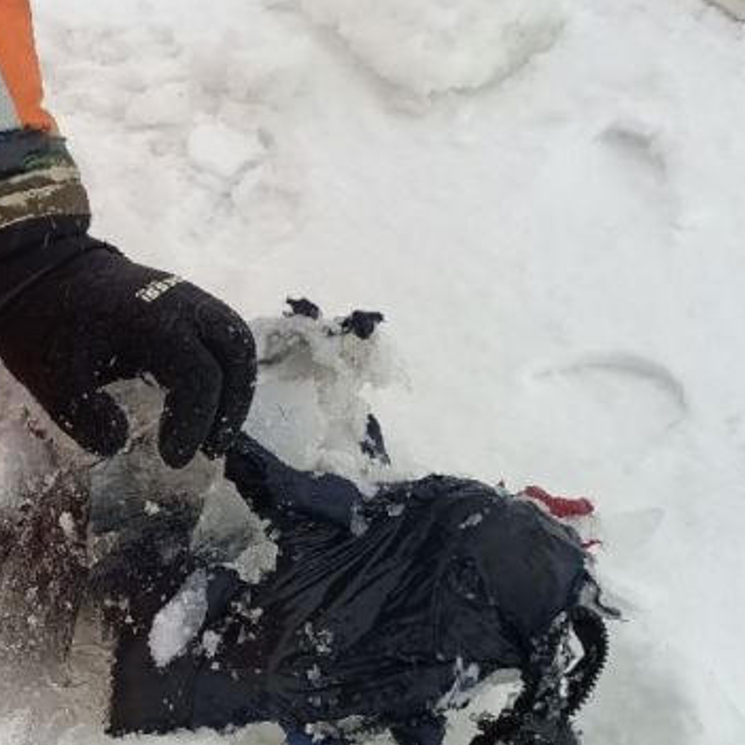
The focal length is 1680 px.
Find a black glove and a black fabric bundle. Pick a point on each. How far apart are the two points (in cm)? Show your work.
Black glove: at (73, 300), depth ≈ 109.4 cm
Black fabric bundle: at (374, 646), depth ≈ 103.4 cm
Offset in the image plane ≈ 29.0 cm
Depth offset = 109.4 - 103.4 = 6.0 cm
Distance = √(offset in the image plane² + depth offset²) = √(29.0² + 6.0²) = 29.6 cm
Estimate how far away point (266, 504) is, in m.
1.088
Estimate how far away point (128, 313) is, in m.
1.072
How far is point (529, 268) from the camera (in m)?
1.549
